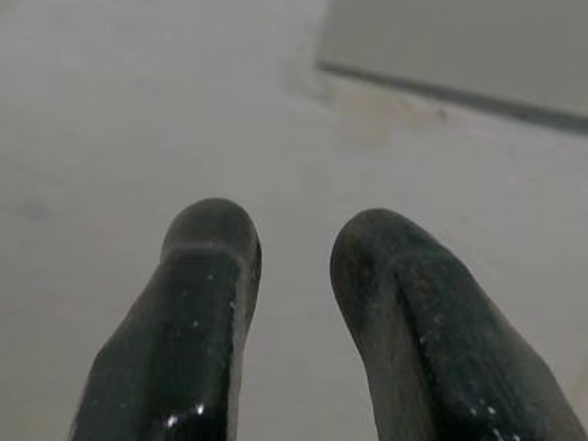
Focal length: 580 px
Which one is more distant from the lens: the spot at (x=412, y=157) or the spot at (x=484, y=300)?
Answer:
The spot at (x=412, y=157), it's more distant.
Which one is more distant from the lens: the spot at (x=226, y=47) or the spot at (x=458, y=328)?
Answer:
The spot at (x=226, y=47), it's more distant.
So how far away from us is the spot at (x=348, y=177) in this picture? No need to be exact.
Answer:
That's 42 cm.
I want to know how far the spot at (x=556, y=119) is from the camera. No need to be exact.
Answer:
It's 41 cm away.
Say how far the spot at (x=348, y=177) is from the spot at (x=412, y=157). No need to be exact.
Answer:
The distance is about 5 cm.
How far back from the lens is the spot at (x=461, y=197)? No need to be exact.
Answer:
Close to 43 cm.
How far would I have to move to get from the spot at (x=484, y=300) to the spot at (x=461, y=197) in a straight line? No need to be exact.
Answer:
Around 37 cm.
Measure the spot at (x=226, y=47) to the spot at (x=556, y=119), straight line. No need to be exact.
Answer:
I get 23 cm.
